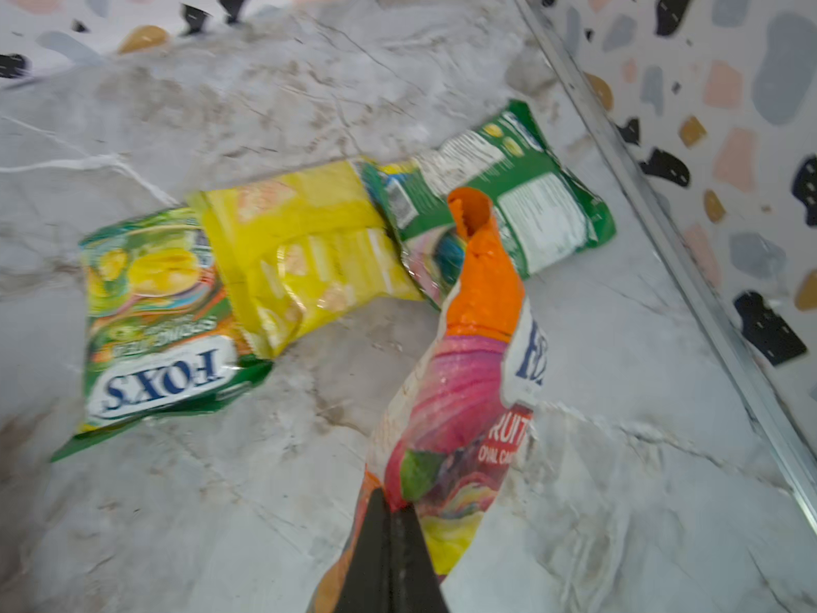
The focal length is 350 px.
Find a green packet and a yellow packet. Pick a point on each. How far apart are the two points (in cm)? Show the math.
Green packet: pixel (172, 360), depth ~ 22.8 cm
Yellow packet: pixel (306, 255), depth ~ 22.5 cm
Gap across the image ~ 10.9 cm
Depth gap = 22.8 - 22.5 = 0.3 cm
Distance = sqrt(gap across the image**2 + depth gap**2) = sqrt(10.9**2 + 0.3**2) = 10.9 cm
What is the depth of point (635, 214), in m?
0.284
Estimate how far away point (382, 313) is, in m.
0.265
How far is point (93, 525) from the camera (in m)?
0.229
